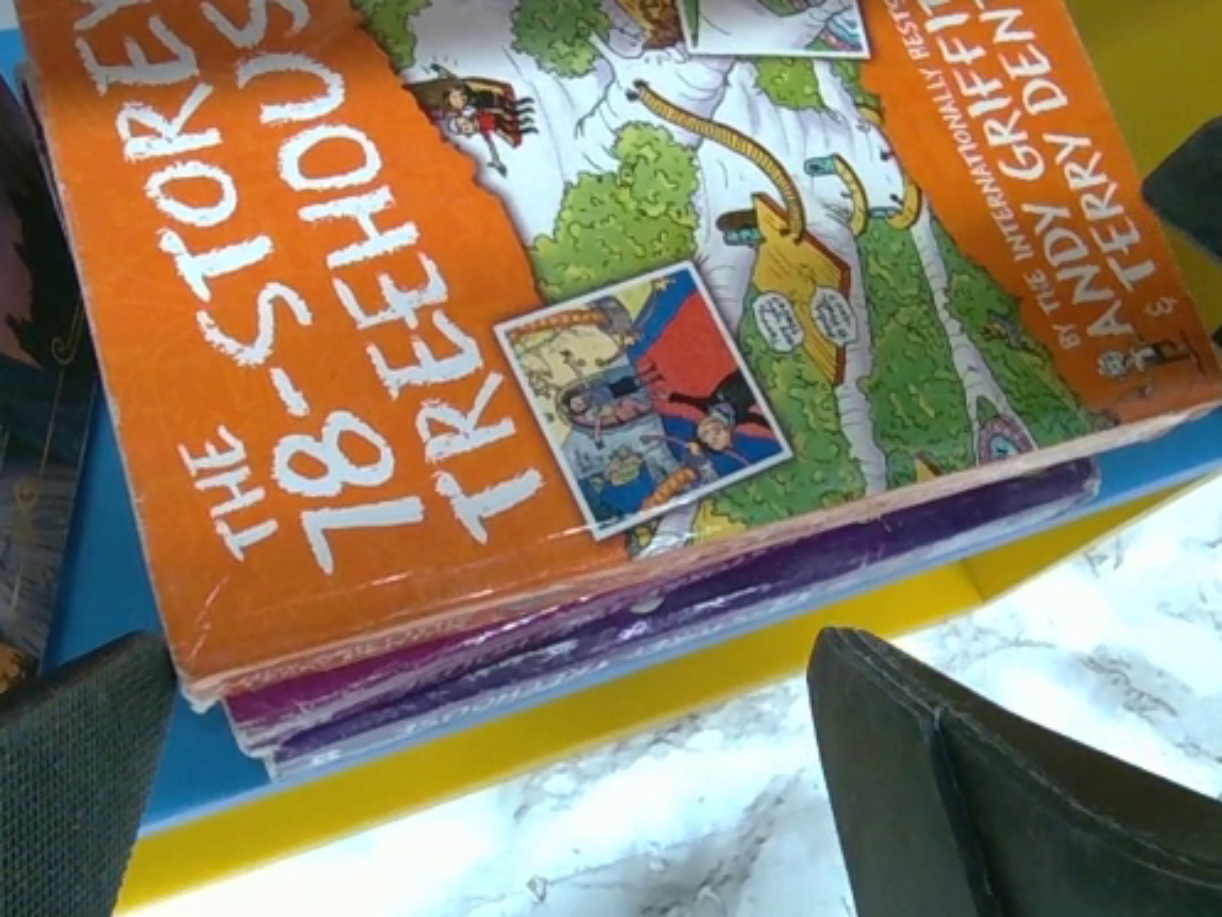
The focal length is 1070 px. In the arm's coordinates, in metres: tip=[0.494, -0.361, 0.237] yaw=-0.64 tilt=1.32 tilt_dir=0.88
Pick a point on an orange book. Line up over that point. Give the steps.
Orange book: at (620, 249)
Spot straight below the gripper: (380, 860)
Gap right in the picture ≈ 0.020 m
Gap up in the picture ≈ 0.070 m
Picture right, in the arm's axes = (cos(yaw), sin(yaw)) = (cos(-0.64), sin(-0.64)) = (0.802, -0.597)
Picture up, in the arm's axes = (-sin(yaw), cos(yaw)) = (0.597, 0.802)
Move = gap right × picture right + gap up × picture up = 0.020 × (0.802, -0.597) + 0.070 × (0.597, 0.802) = (0.058, 0.044) m
New position = tip + move = (0.494, -0.361) + (0.058, 0.044) = (0.552, -0.317) m
Distance to move = √(0.058² + 0.044²) = 0.073 m
Lined up before moving (within 0.02 m)? 0.073 ≥ 0.02, so no
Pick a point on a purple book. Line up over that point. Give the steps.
Purple book: at (780, 581)
Spot straight below the gripper: (380, 860)
Gap right in the picture ≈ 0.065 m
Gap up in the picture ≈ 0.032 m
Picture right, in the arm's axes = (cos(yaw), sin(yaw)) = (cos(-0.64), sin(-0.64)) = (0.802, -0.597)
Picture up, in the arm's axes = (-sin(yaw), cos(yaw)) = (0.597, 0.802)
Move = gap right × picture right + gap up × picture up = 0.065 × (0.802, -0.597) + 0.032 × (0.597, 0.802) = (0.071, -0.013) m
New position = tip + move = (0.494, -0.361) + (0.071, -0.013) = (0.565, -0.374) m
Distance to move = √(0.071² + (-0.013)²) = 0.072 m
Lined up before moving (within 0.02 m)? 0.072 ≥ 0.02, so no
